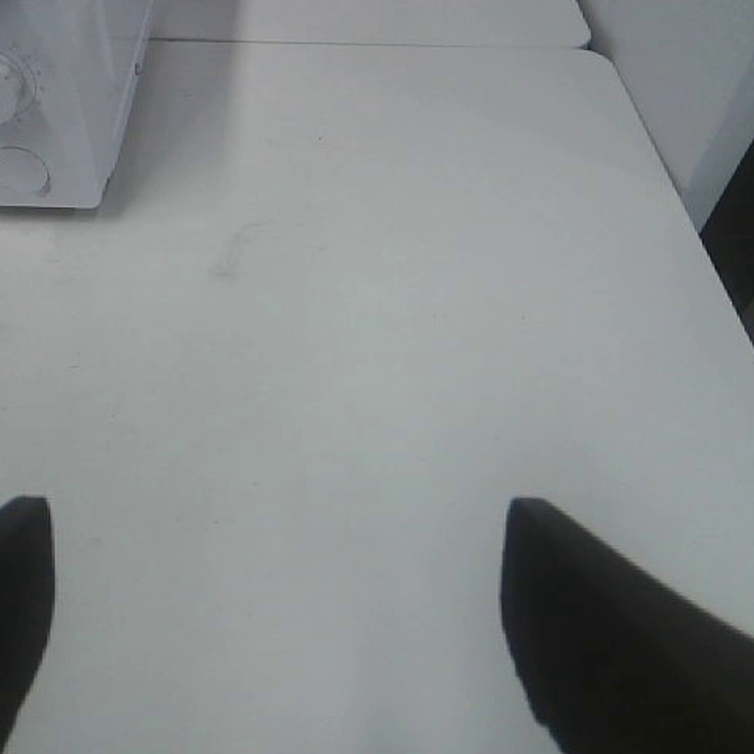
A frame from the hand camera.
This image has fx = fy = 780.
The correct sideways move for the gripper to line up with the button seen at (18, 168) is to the left.
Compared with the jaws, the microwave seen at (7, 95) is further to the left in the image.
